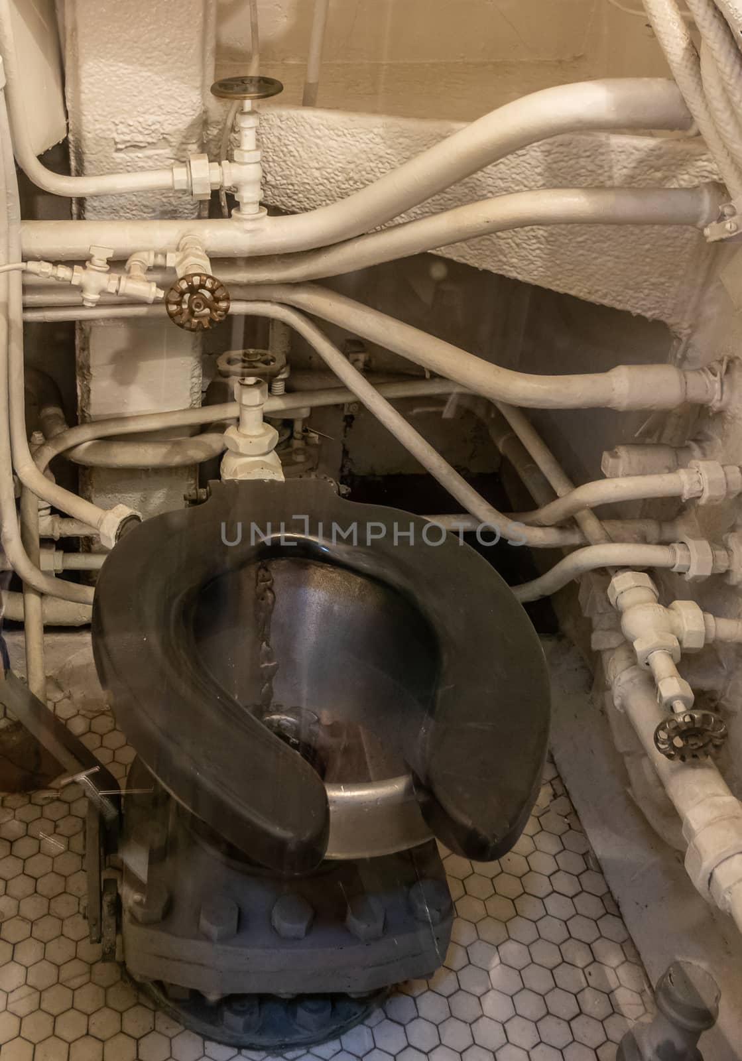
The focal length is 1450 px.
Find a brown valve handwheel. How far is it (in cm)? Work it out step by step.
Position in the image: (690, 735)
Edge pixels: (654, 742), (726, 729)
Size in the image = sqrt((726 - 654)^2 + (742 - 729)^2) = 73 px
Real size: about 6.6 cm
Distance from the camera = focal length * real size / size in the image = 1450 * 6.6 / 73 = 131.1 cm
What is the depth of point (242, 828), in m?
1.102
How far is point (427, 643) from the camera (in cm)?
127.2
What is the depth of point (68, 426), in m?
1.540
